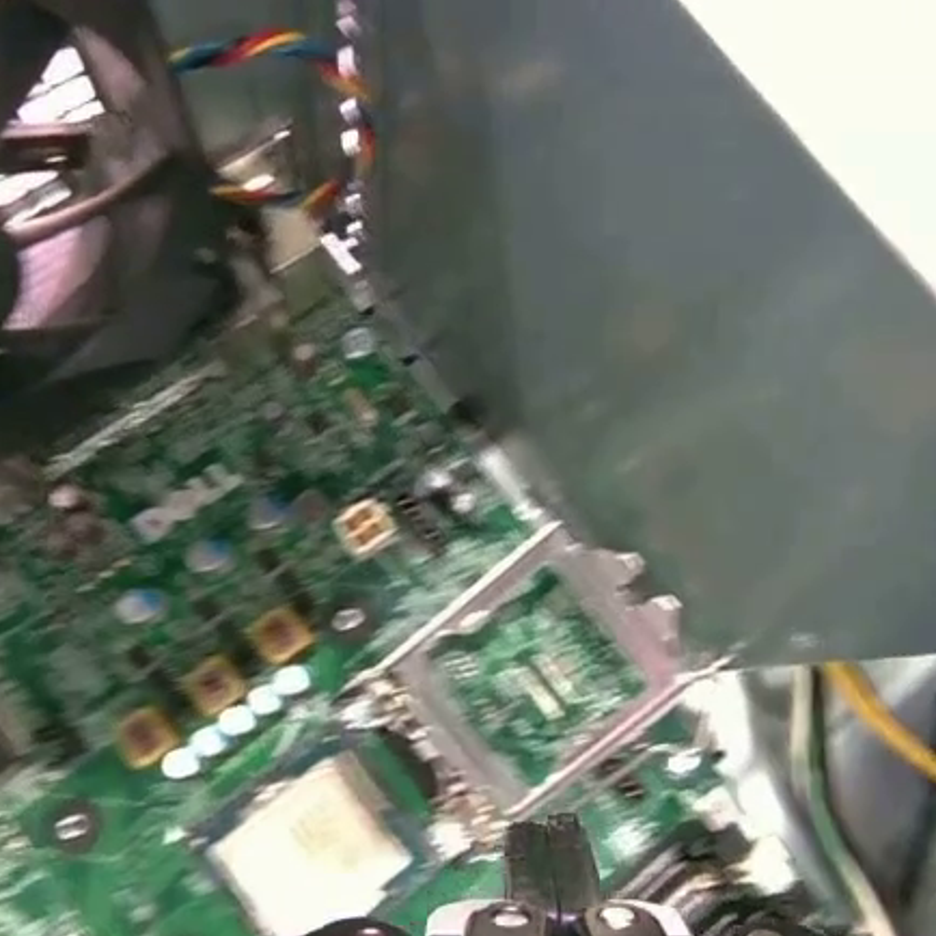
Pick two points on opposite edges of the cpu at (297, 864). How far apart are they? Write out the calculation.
Actual span ≈ 3.8 cm
Edge pixels: (243, 901), (392, 802)
Apparent span = sqrt((392 - 243)^2 + (901 - 802)^2) = 179 px
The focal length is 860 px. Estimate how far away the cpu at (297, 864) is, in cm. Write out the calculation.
Distance = focal length * actual span / apparent span = 860 * 3.8 / 179 = 18.3 cm
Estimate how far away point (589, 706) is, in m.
0.21
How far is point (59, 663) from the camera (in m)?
0.20
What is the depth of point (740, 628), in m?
0.17
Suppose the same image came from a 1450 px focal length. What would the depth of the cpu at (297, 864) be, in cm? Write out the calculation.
Distance = focal length * actual span / apparent span = 1450 * 3.8 / 179 = 30.8 cm
